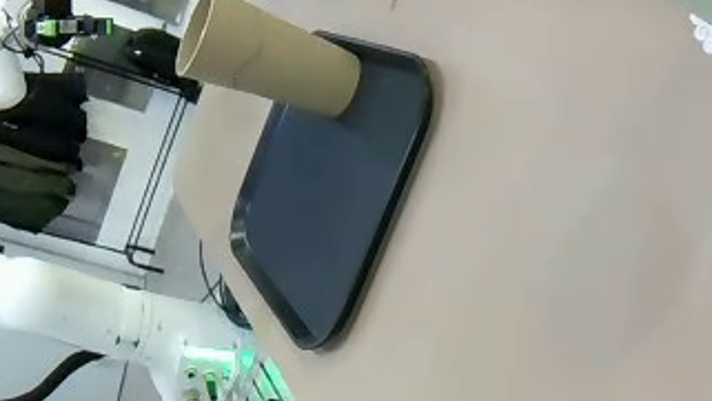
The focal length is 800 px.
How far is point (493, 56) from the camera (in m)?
0.559
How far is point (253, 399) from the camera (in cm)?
114.0
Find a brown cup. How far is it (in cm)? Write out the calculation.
Pixel: (240, 45)
Endpoints: (259, 94), (283, 20)
Apparent size = √((283 − 259)² + (94 − 20)²) = 78 px
True size ≈ 7.1 cm
Distance from the camera = focal length × true size ÷ apparent size = 800 × 7.1 ÷ 78 = 72.8 cm
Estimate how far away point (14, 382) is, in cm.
454.6
